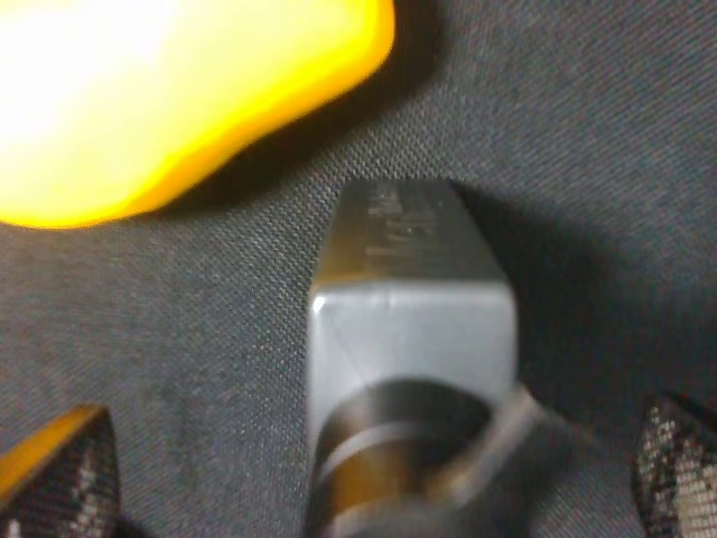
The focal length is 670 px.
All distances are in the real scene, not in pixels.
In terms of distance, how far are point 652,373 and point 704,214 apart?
0.054 metres

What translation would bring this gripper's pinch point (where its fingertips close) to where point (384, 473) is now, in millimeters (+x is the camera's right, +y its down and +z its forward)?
(-1, -3, -27)

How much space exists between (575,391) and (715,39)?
0.114m

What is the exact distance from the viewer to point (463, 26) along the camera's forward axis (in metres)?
0.189

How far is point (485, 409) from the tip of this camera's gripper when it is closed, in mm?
21

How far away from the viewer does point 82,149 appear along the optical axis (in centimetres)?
15.0

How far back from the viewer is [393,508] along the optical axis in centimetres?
8.8

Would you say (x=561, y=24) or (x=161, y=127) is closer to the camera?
(x=161, y=127)

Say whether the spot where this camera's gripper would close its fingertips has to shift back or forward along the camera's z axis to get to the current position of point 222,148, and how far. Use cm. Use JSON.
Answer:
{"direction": "forward", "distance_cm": 3.8}

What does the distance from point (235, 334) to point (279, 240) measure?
0.036m

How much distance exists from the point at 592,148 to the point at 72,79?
0.462ft

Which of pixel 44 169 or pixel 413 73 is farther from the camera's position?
pixel 413 73

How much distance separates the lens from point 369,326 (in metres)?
0.109

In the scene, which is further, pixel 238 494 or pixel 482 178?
pixel 238 494

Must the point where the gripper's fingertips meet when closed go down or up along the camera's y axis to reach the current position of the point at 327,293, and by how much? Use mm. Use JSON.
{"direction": "up", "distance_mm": 28}

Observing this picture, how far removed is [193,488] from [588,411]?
0.139 m

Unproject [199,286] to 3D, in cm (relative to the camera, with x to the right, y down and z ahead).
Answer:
(-5.0, 0.4, 21.6)

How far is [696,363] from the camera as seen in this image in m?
0.222

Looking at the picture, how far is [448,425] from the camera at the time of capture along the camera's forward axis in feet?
0.336

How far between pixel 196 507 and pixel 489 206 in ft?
0.482

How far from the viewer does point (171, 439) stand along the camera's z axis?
234 millimetres

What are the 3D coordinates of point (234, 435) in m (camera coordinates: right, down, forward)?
(-0.042, 0.056, 0.233)

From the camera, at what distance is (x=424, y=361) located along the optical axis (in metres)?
0.110

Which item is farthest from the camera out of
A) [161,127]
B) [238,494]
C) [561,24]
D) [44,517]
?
[238,494]

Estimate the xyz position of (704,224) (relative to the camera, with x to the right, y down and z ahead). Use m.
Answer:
(0.106, -0.015, 0.207)

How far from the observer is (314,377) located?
0.366ft

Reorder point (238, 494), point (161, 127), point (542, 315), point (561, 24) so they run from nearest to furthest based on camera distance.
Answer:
point (161, 127)
point (561, 24)
point (542, 315)
point (238, 494)
